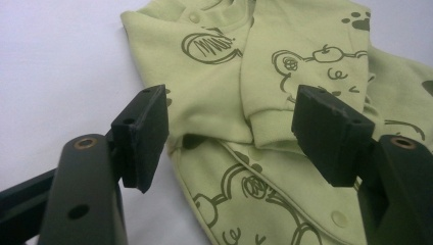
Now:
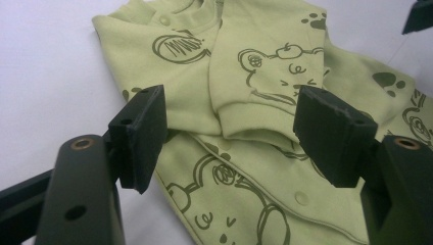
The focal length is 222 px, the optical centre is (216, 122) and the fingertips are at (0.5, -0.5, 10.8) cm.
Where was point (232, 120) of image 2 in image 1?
[265, 129]
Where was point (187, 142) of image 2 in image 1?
[215, 149]
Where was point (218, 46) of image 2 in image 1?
[249, 46]
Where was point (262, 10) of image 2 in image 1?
[298, 8]
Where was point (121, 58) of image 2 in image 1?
[148, 57]
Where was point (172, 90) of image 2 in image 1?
[202, 93]
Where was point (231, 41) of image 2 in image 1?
[264, 41]
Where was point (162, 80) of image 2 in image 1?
[191, 81]
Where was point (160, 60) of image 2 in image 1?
[189, 60]
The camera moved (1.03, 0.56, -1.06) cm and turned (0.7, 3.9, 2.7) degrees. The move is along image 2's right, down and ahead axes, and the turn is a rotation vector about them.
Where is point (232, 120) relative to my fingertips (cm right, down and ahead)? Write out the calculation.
In image 1: (265, 129)
Lens distortion: small
Without the rotation = (265, 129) rotated by (-0.7, -3.9, -2.7) degrees = (250, 130)
Parallax in x = 250 - 232 = 18 px
Pixels from centre = 250 - 216 = 34 px
Depth = (focal length * move right - pixels from centre * move ahead) / parallax = (222 * 1.03 - 34 * (-1.06)) / 18 = (228.66 - (-36.04)) / 18 = 264.7 / 18 = 14.7 cm
Right of the camera = (x - centre x) * depth / focal length = (232 - 216) * 14.7 / 222 = 1.1 cm
Down from the camera = (y - centre y) * depth / focal length = (120 - 122) * 14.7 / 222 = -0.1 cm
Offset = (right, down, depth) - fingertips = (1.1, -0.1, 14.7) - (0.5, -0.5, 10.8) = (0.6, 0.4, 3.9) cm
Between the fingers? no
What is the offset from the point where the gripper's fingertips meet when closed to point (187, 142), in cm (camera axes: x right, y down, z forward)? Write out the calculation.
In image 1: (215, 149)
Lens distortion: small
Without the rotation = (215, 149) rotated by (-0.7, -3.9, -2.7) degrees = (201, 152)
Parallax in x = 201 - 187 = 14 px
Pixels from centre = 201 - 216 = -15 px
Depth = (focal length * move right - pixels from centre * move ahead) / parallax = (222 * 1.03 - (-15) * (-1.06)) / 14 = (228.66 - 15.9) / 14 = 212.76 / 14 = 15.2 cm
Right of the camera = (x - centre x) * depth / focal length = (187 - 216) * 15.2 / 222 = -2.0 cm
Down from the camera = (y - centre y) * depth / focal length = (142 - 122) * 15.2 / 222 = 1.4 cm
Offset = (right, down, depth) - fingertips = (-2.0, 1.4, 15.2) - (0.5, -0.5, 10.8) = (-2.5, 1.9, 4.4) cm
Between the fingers? no
